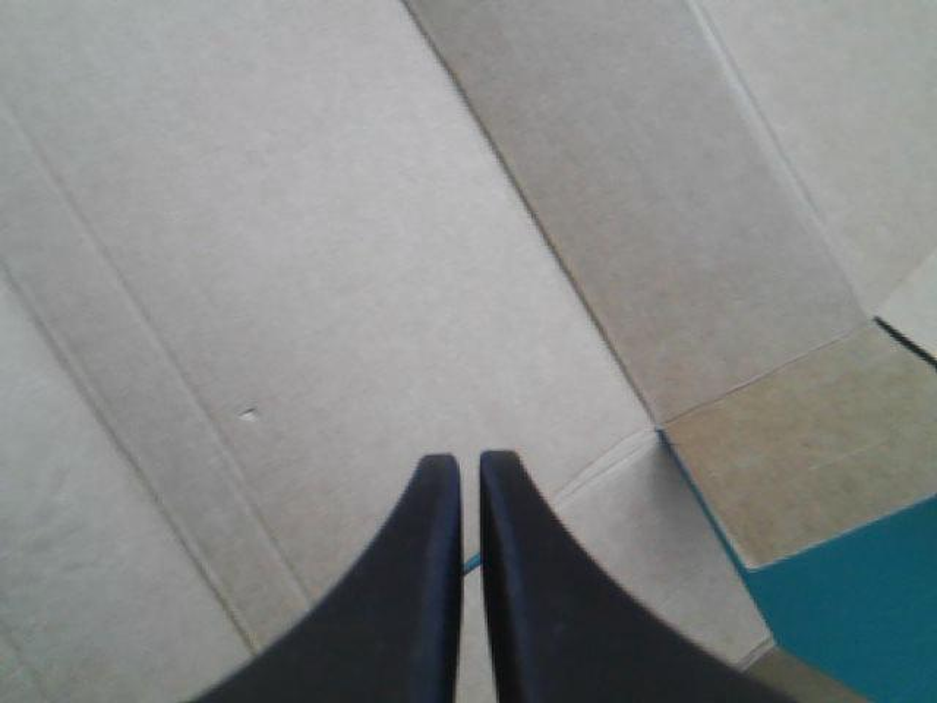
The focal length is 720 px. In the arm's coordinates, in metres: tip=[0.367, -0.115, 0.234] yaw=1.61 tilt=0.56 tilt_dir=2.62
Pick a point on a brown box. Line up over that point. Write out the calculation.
Brown box: at (366, 220)
Going straight down, the gripper lands at: (335, 446)
Offset right in the picture ~ 0.012 m
Offset up in the picture ~ 0.086 m
Picture right, in the arm's axes = (cos(yaw), sin(yaw)) = (cos(1.61), sin(1.61)) = (-0.039, 0.999)
Picture up, in the arm's axes = (-sin(yaw), cos(yaw)) = (-0.999, -0.039)
Move = offset right * picture right + offset up * picture up = 0.012 * (-0.039, 0.999) + 0.086 * (-0.999, -0.039) = (-0.086, 0.009) m
Target = tip + move = (0.367, -0.115) + (-0.086, 0.009) = (0.281, -0.106) m
Length of the move = sqrt((-0.086)**2 + 0.009**2) = 0.086 m
Lined up before moving (within 0.02 m)? 0.086 >= 0.02, so no
